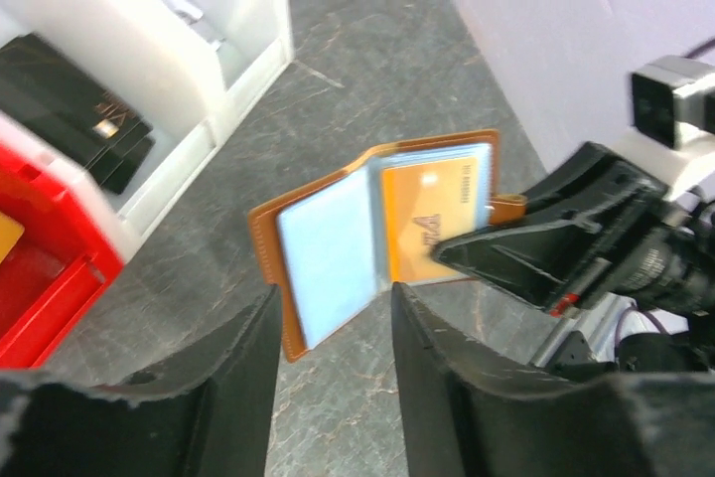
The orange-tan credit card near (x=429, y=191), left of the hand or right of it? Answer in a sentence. With respect to the fingers, the orange-tan credit card near (x=429, y=191) is located on the right.
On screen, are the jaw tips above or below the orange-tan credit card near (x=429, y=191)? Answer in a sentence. In the image, the jaw tips are below the orange-tan credit card near (x=429, y=191).
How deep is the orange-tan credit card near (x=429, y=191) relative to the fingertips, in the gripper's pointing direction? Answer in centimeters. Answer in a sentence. Along the gripper's pointing direction, the orange-tan credit card near (x=429, y=191) lies ahead of the fingertips by 9.4 cm.
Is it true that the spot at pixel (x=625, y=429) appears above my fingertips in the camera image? No.
